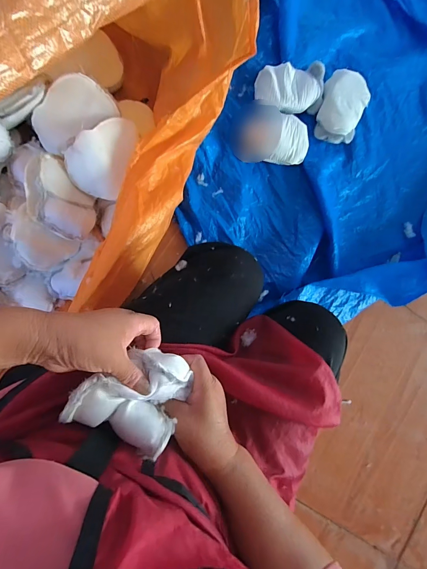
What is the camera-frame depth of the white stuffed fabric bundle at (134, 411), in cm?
31.9
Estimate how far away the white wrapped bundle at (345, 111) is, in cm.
81.8
